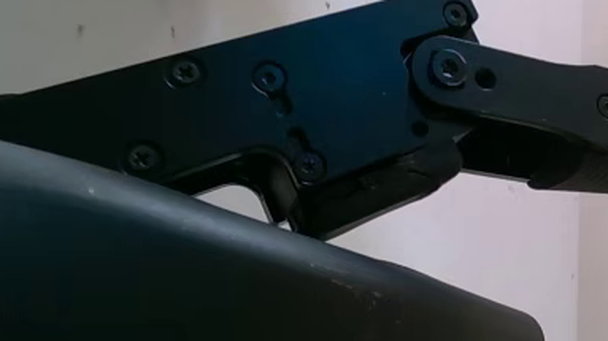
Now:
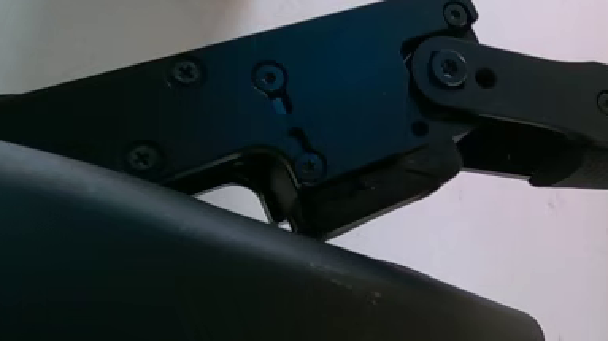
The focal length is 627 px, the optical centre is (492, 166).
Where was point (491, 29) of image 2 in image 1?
hidden
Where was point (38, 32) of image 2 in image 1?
out of view
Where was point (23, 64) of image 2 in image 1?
out of view
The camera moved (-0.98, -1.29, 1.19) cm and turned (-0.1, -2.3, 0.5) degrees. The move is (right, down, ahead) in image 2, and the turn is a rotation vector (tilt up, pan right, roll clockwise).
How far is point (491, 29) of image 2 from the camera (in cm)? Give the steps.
Match in image 1: hidden, so can't triangulate
Estimated depth ≈ 38.3 cm
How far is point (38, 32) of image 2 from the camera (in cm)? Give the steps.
Match in image 1: out of view, so can't triangulate
Estimated depth ≈ 14.2 cm
